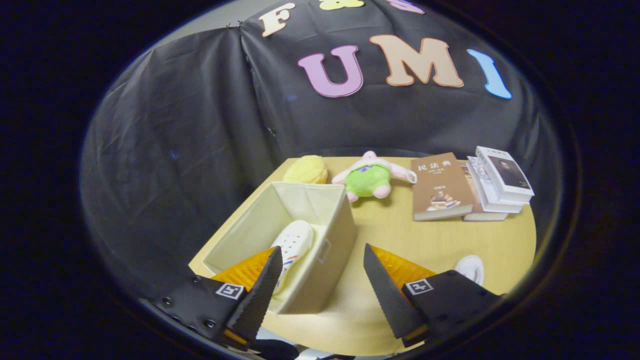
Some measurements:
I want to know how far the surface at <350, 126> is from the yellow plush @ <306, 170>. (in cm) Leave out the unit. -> 39.0
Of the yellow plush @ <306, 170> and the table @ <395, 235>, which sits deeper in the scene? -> yellow plush
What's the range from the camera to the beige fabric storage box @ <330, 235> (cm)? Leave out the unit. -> 24.2
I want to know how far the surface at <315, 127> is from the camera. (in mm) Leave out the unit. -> 831
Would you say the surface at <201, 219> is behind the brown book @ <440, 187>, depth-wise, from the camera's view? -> Yes
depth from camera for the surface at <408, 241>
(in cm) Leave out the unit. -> 33.6
